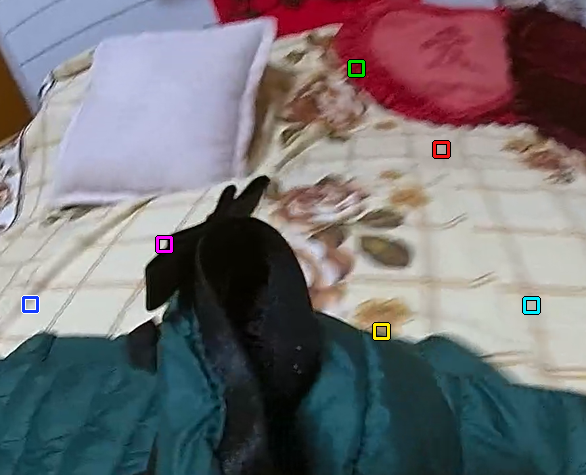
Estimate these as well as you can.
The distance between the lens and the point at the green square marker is 871 millimeters.
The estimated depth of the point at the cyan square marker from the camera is 338 millimeters.
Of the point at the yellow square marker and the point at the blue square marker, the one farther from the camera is the point at the blue square marker.
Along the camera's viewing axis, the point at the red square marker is 696 millimeters out.
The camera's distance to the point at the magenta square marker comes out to 540 millimeters.
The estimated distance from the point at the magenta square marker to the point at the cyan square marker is 446 millimeters.
